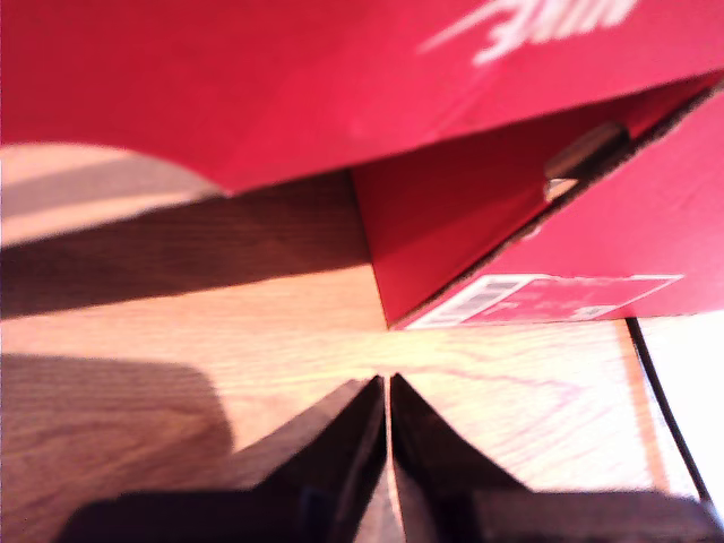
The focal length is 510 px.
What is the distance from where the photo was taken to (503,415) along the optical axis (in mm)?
177

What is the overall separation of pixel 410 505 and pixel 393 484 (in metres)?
0.046

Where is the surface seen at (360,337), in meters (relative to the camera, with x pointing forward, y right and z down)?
(0.163, -0.005, 0.018)

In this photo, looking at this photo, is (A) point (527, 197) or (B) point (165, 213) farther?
(B) point (165, 213)

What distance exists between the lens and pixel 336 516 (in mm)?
72

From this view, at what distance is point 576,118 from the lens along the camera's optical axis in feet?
0.305

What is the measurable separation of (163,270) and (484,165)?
91 mm

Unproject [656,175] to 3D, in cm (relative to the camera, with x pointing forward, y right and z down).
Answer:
(9.9, 5.4, -2.0)

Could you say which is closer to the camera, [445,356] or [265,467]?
[265,467]

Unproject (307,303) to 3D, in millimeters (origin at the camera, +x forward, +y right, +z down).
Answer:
(160, -21, 7)

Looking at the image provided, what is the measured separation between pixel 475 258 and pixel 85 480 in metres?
0.101

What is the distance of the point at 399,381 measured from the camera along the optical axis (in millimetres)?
124

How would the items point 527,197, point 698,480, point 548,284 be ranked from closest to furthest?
point 527,197 < point 548,284 < point 698,480

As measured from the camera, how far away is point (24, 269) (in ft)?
0.413

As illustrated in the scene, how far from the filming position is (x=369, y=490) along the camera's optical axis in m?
0.102

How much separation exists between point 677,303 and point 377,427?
176 millimetres

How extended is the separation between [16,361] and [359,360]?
88 mm

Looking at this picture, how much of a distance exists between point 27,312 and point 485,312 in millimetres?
129

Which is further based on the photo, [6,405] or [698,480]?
[698,480]

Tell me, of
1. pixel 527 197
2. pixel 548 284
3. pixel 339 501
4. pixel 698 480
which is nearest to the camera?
pixel 339 501

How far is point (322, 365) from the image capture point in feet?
0.500

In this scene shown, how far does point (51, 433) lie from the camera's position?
0.372 feet

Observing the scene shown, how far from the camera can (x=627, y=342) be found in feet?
0.755
